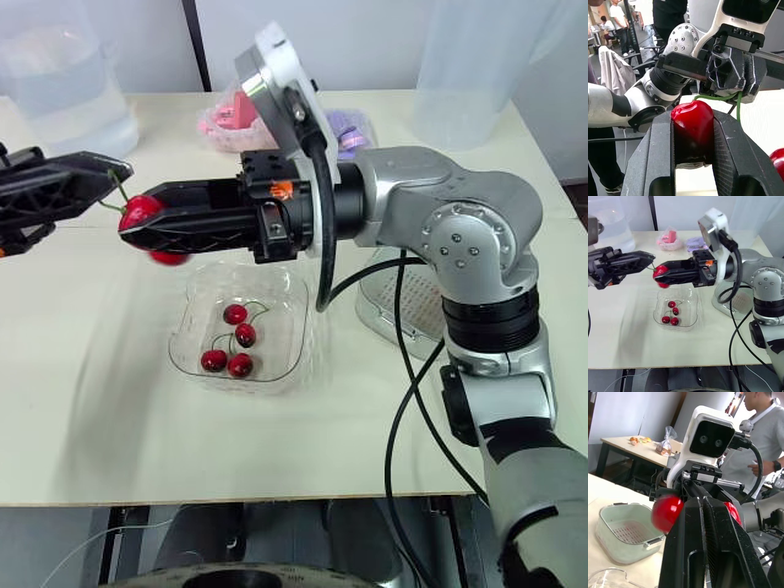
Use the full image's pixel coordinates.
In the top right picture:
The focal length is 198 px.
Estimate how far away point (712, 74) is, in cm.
15.2
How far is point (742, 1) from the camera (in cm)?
14.7
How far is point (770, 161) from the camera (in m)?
0.063
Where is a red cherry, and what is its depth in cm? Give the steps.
Pixel: (692, 125)
Edges: (691, 102), (697, 162)
Size in the image = √((697 − 691)² + (162 − 102)²) = 60 px
True size ≈ 2.6 cm
Distance from the camera = focal length × true size / size in the image = 198 × 2.6 / 60 = 8.6 cm
